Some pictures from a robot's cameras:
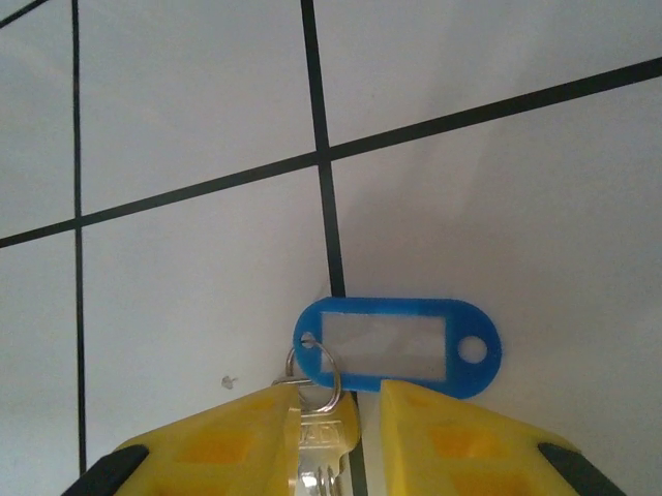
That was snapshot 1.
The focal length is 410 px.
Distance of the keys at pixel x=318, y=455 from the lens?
0.103 metres
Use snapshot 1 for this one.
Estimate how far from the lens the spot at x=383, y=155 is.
0.104 metres
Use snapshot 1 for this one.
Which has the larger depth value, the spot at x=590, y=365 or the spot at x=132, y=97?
the spot at x=132, y=97
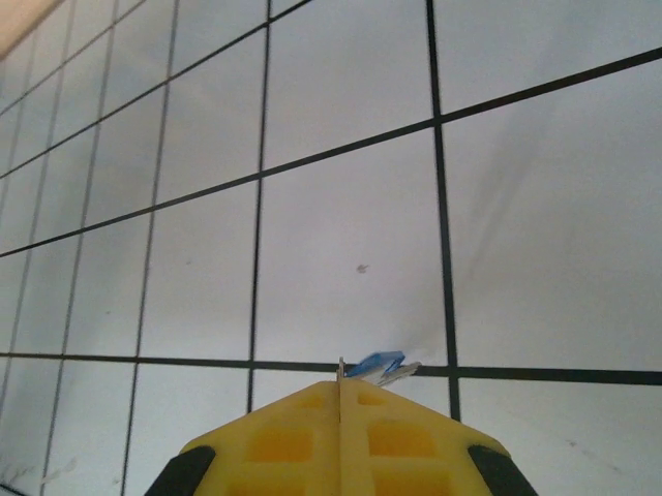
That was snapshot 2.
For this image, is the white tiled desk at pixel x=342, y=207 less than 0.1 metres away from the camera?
no
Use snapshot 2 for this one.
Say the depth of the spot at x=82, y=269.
0.319 metres
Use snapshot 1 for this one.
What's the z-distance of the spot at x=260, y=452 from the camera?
0.062 metres
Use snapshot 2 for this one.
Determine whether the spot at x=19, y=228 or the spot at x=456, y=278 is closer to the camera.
the spot at x=456, y=278
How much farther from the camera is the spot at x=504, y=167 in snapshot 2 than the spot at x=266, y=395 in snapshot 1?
0.066 metres
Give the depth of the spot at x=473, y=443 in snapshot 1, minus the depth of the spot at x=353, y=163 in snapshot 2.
-0.119 metres
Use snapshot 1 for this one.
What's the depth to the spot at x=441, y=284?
0.096 metres
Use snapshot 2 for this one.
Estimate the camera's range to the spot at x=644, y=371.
0.116 metres
